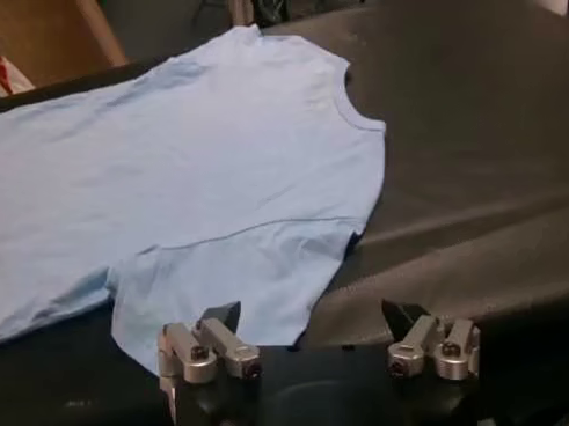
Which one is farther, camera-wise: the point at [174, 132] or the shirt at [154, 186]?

The point at [174, 132] is further.

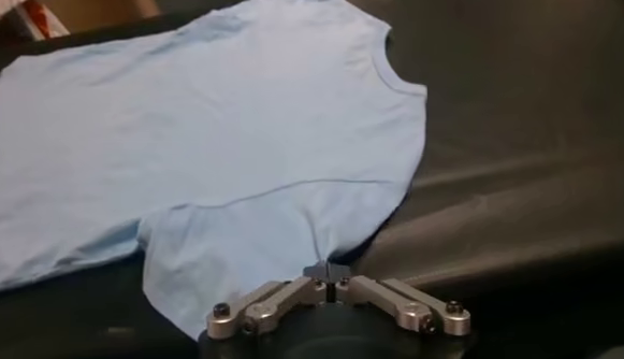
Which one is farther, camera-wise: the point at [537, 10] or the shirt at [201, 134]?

The point at [537, 10] is further.

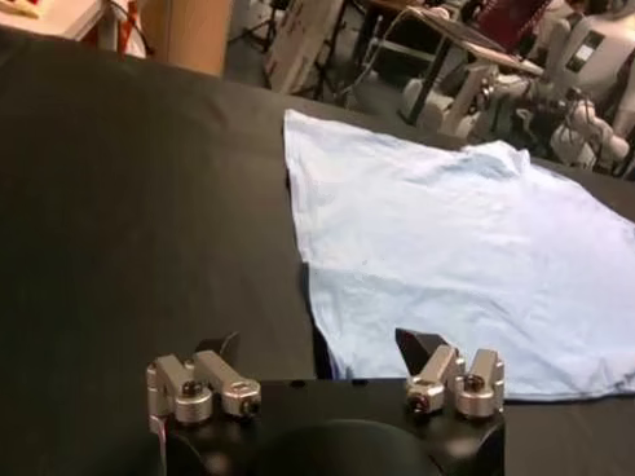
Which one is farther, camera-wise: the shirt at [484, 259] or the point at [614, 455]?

The shirt at [484, 259] is further.

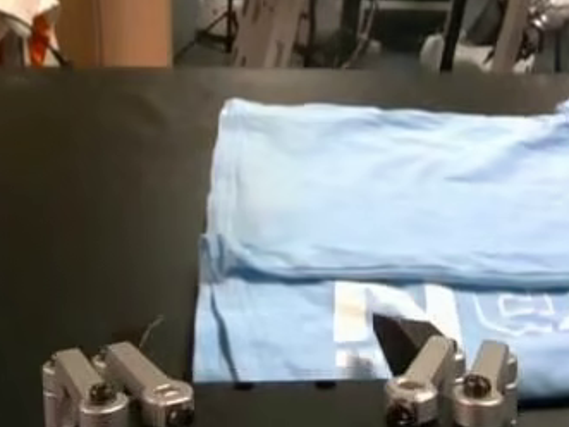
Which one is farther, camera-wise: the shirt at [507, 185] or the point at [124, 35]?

The point at [124, 35] is further.

